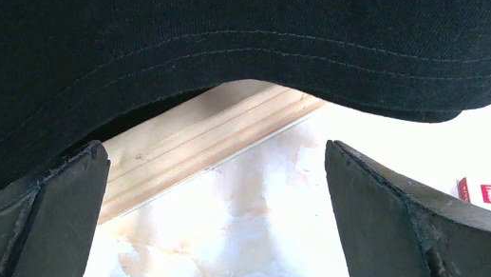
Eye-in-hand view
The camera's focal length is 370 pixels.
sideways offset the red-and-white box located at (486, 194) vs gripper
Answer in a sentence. It's 140 mm to the right.
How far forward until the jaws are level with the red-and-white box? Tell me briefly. 6 mm more.
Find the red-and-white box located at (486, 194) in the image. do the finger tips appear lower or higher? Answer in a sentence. The finger tips are higher in the image.
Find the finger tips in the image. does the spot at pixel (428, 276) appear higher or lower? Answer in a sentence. The spot at pixel (428, 276) is lower in the image.
